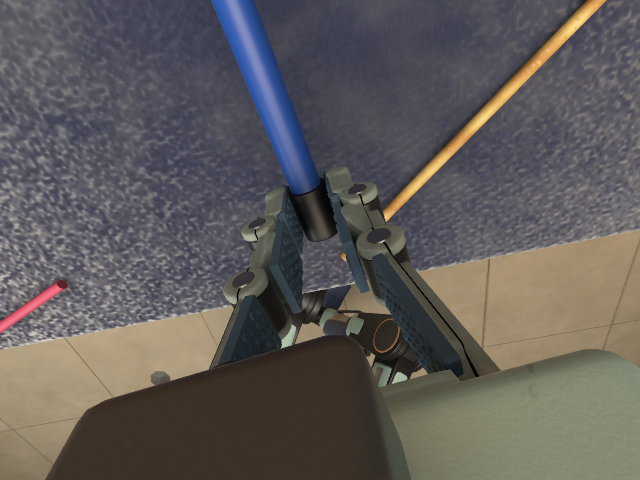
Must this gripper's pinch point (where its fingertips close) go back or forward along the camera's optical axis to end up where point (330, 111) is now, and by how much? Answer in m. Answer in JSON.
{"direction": "forward", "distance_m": 0.045}

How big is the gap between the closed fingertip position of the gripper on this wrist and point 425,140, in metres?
0.107

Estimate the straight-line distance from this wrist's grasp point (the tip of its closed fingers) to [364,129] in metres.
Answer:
0.084

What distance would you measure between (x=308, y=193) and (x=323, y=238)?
1.03 inches

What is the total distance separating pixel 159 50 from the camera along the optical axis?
0.195 metres

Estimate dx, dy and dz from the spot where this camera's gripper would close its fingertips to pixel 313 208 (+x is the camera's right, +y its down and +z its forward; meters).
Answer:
(-0.001, -0.003, -0.001)

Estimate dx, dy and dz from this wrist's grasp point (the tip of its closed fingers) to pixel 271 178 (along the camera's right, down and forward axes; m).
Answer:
(-0.030, -0.029, 0.065)

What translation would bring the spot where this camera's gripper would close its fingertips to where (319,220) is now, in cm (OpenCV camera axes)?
(0.2, 0.3, 0.3)

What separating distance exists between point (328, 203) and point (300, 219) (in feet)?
0.055

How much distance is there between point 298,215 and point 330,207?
0.017 meters

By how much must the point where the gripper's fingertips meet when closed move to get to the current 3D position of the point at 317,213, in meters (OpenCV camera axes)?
(0.001, -0.001, 0.001)

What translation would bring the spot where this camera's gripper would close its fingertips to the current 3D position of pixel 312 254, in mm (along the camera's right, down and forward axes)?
(-3, 24, 99)

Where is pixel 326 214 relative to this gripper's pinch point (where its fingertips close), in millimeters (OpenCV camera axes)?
(6, 0, 3)

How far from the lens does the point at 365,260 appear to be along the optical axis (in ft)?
0.372

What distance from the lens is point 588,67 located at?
0.212 metres

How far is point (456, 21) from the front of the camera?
7.70 inches

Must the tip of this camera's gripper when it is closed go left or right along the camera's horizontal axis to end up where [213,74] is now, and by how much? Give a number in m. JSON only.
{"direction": "left", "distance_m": 0.059}

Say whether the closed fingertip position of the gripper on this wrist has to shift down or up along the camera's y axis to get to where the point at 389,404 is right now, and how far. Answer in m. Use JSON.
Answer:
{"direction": "down", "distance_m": 0.036}

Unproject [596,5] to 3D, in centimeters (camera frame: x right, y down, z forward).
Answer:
(15.0, -12.7, 18.8)

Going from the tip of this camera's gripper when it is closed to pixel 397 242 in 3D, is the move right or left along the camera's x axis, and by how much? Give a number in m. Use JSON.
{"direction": "right", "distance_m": 0.027}
